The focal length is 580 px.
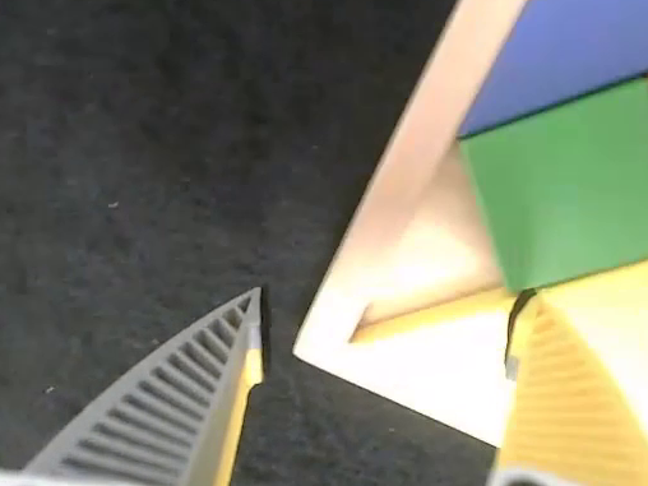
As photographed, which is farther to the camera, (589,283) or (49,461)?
(589,283)

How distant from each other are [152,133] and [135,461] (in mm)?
73

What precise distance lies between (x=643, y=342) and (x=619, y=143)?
0.150ft

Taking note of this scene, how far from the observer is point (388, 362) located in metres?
0.142

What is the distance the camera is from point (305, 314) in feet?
0.467

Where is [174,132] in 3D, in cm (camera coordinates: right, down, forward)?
(-3.4, -2.5, 12.8)

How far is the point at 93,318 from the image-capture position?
150 mm

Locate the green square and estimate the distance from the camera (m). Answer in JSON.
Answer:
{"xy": [574, 181], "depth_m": 0.121}

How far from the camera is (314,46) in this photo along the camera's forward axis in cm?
11.9

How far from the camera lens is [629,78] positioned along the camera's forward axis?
115 millimetres

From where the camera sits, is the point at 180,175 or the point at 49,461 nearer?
the point at 49,461

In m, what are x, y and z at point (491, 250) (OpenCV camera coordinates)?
(0.037, 0.002, 0.130)

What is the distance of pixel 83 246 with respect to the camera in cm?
14.3

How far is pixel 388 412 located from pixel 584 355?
0.189ft

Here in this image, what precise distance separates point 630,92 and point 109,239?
11.9 cm

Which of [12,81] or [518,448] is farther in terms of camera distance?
[12,81]

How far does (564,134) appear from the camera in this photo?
4.66 inches

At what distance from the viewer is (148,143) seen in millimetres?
130
